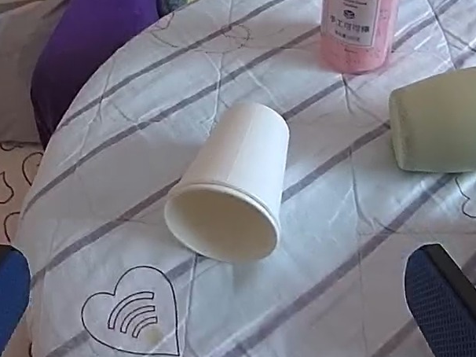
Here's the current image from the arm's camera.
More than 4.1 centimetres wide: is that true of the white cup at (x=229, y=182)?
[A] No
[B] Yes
B

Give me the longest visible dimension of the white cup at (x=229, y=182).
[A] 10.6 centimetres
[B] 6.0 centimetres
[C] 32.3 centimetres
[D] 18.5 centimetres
A

